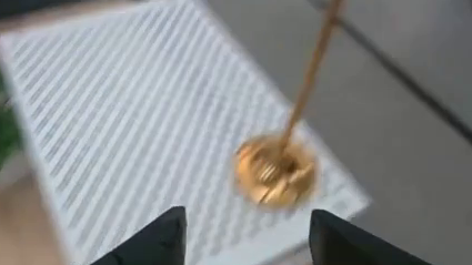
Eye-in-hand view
Straight-line from the fingertips, is the tall holder at 277,174 at most 300 mm away? Yep.
Is the tool center point of the end effector to the left of the white perforated platform? Nope.
For moving the white perforated platform to the tall holder at 277,174, state the direction in the image: up or down. Down.
